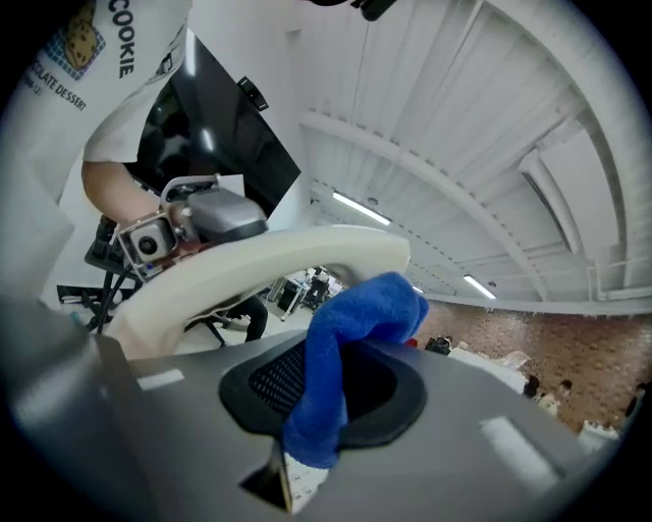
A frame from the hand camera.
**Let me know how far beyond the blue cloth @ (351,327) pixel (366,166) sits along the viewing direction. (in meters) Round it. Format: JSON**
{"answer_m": 2.2}

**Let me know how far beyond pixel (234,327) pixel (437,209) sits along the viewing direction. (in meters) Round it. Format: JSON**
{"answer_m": 0.6}

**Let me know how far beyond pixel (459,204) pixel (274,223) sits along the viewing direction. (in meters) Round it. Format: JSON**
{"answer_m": 1.3}

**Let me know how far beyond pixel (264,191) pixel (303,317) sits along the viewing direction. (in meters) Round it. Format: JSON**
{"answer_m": 2.5}

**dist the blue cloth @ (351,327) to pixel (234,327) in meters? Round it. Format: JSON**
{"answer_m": 2.1}

